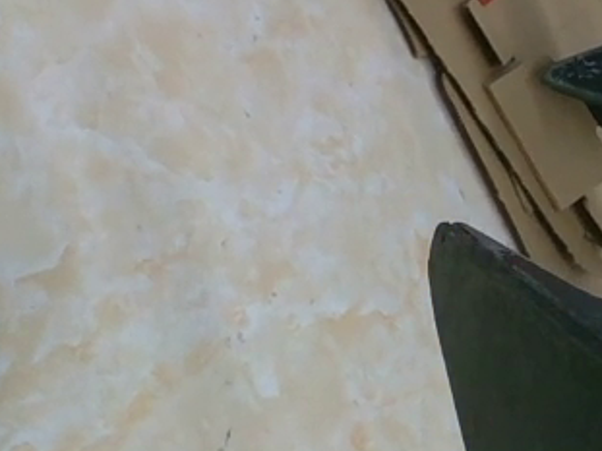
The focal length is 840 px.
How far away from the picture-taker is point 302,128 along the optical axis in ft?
1.35

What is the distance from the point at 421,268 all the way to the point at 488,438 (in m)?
0.31

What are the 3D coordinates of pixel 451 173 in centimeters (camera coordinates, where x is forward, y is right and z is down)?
(48.7, 8.3, -3.1)

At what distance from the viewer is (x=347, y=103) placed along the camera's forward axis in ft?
1.44

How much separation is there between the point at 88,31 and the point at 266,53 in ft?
0.34

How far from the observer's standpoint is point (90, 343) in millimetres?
296

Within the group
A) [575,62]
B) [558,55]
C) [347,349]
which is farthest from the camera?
[558,55]

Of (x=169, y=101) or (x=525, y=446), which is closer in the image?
(x=525, y=446)

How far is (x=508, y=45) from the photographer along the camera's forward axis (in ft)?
1.81

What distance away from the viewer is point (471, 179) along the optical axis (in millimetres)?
500

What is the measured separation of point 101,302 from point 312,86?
0.17 metres

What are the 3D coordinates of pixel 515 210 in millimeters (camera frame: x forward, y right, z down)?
(510, 123, -11)

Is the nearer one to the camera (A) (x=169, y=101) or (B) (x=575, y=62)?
(A) (x=169, y=101)

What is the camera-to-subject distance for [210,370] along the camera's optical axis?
0.33 meters

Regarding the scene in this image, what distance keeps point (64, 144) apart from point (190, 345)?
91 mm

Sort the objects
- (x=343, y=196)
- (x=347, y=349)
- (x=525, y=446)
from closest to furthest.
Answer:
(x=525, y=446), (x=347, y=349), (x=343, y=196)

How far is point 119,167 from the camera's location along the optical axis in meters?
0.33

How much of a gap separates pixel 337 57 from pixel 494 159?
0.12m

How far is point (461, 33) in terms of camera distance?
522mm

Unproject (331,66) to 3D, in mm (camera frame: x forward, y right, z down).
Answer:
(440, 15, -84)

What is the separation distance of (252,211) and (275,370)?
0.223 feet

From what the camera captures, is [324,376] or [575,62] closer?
[324,376]

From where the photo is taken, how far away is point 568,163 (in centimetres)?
54.2
